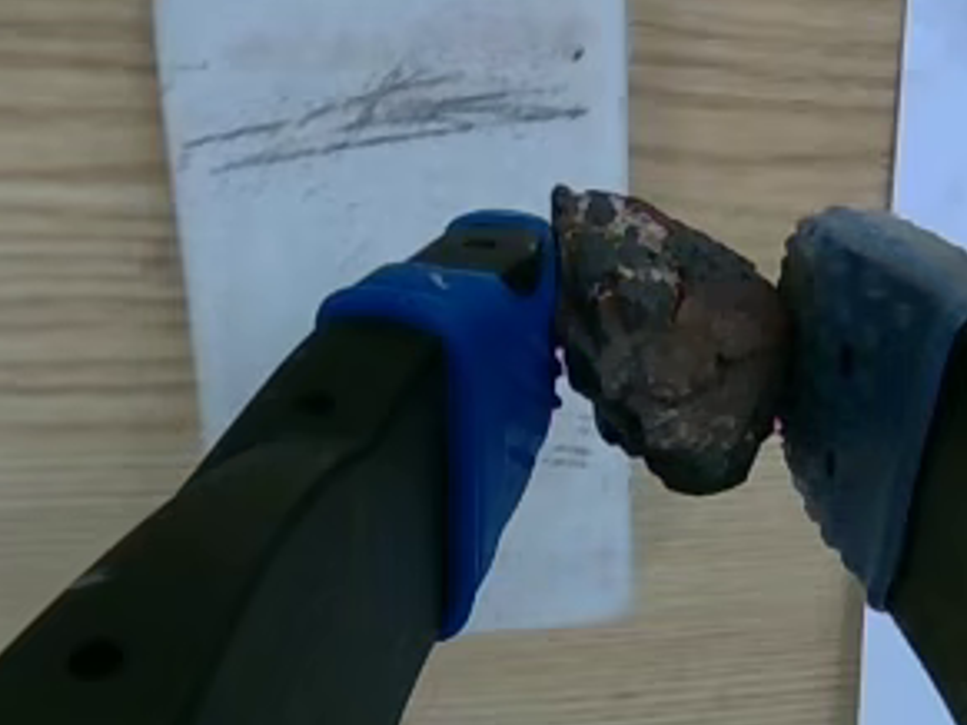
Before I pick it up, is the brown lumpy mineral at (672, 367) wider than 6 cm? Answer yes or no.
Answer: No.
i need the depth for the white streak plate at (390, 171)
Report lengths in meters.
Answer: 0.18 m.
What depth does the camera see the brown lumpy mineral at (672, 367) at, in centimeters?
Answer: 13 cm.
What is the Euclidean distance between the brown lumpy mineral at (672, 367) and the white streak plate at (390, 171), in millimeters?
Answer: 62 mm.
